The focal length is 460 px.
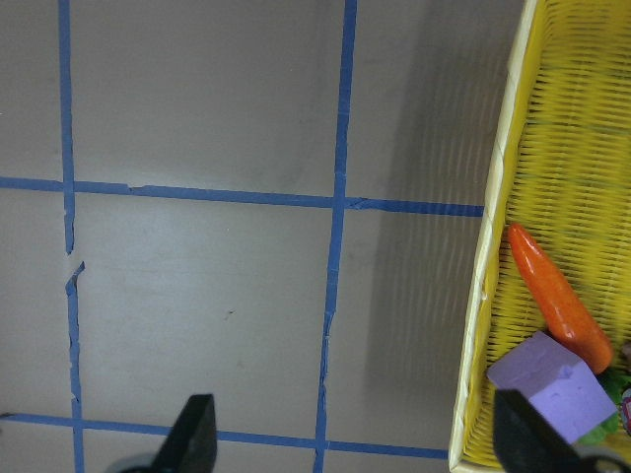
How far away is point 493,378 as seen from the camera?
39.3cm

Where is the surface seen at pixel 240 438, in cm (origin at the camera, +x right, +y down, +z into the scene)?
(-7.5, 19.7, 45.0)

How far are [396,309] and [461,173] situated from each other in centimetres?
13.3

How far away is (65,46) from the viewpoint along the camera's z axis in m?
0.390

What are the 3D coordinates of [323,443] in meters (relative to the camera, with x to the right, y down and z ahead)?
(0.007, 0.201, 0.446)

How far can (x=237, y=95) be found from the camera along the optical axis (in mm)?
390

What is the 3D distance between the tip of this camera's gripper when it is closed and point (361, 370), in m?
0.279

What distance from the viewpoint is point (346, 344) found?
42.6 cm

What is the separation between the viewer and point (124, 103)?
1.300 feet

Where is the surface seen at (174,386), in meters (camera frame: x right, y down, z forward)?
(-0.138, 0.145, 0.444)

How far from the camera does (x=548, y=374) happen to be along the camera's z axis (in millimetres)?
358

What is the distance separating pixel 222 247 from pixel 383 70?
207mm

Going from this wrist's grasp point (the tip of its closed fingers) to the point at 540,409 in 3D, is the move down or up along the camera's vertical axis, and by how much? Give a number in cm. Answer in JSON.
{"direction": "down", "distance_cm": 7.5}

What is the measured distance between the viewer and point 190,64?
38.7cm

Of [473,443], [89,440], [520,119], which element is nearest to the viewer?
[520,119]

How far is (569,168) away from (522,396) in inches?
11.90

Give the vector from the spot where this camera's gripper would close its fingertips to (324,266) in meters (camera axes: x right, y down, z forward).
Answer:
(-0.005, -0.032, 0.253)

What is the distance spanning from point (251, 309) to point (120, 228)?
0.462 feet

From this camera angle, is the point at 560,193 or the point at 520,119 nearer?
the point at 520,119

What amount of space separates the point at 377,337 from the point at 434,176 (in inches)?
6.07

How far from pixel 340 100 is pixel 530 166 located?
0.168 meters

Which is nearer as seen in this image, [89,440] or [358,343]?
[358,343]

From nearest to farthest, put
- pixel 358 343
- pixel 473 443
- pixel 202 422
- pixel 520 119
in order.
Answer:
1. pixel 202 422
2. pixel 520 119
3. pixel 473 443
4. pixel 358 343

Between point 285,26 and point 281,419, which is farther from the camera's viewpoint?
point 281,419

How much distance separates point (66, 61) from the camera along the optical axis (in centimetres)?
39.2

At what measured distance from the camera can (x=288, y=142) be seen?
394 mm

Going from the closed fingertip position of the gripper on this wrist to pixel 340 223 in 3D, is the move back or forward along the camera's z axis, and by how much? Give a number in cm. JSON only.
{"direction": "forward", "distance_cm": 24.5}
